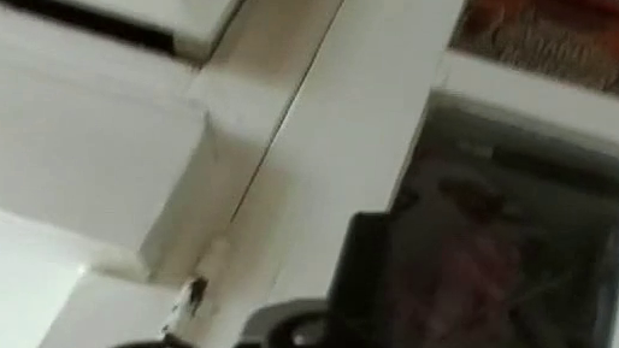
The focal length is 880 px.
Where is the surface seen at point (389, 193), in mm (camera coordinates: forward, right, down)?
(407, 37, 9)

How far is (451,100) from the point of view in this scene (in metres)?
0.48

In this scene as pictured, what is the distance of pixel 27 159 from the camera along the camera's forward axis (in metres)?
0.34

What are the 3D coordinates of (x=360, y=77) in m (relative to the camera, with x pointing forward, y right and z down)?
(0.442, 0.026, -0.048)

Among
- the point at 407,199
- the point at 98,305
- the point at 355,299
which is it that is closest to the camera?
the point at 355,299

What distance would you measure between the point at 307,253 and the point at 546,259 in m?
0.22

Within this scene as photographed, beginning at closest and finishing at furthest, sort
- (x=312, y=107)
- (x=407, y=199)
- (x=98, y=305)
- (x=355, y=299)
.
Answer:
(x=355, y=299) < (x=98, y=305) < (x=312, y=107) < (x=407, y=199)

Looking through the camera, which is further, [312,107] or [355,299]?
[312,107]

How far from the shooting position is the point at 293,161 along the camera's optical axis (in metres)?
0.41

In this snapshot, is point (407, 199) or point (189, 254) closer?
point (189, 254)

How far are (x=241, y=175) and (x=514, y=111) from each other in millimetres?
164

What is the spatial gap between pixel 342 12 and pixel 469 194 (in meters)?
0.14

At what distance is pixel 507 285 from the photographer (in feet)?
1.83

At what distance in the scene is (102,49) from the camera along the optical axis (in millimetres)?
435

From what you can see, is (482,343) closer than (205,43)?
No

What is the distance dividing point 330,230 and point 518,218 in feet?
0.63

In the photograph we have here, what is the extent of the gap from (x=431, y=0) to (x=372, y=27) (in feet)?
0.13

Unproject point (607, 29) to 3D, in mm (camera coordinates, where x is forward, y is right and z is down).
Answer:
(667, 235, -114)

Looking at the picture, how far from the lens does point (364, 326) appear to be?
0.13 metres

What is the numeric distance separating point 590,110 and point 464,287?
0.492 feet

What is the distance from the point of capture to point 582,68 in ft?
2.13

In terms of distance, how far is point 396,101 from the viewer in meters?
0.44

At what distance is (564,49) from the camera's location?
65.5cm
